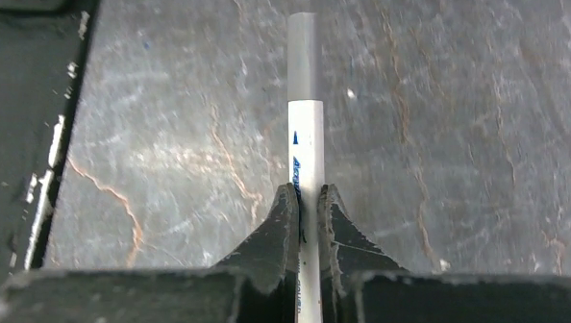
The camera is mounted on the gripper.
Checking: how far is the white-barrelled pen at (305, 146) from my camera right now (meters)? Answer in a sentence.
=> It's about 0.143 m away.
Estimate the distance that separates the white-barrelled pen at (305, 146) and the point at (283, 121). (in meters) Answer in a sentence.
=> It comes to 0.098 m.
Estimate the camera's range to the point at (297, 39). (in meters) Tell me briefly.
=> Roughly 0.141 m from the viewpoint.
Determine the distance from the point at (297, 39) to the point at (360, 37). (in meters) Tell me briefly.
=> Best guess: 0.120 m.
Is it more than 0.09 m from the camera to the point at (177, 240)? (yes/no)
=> yes
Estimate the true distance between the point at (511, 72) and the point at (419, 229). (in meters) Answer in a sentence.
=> That's roughly 0.109 m.
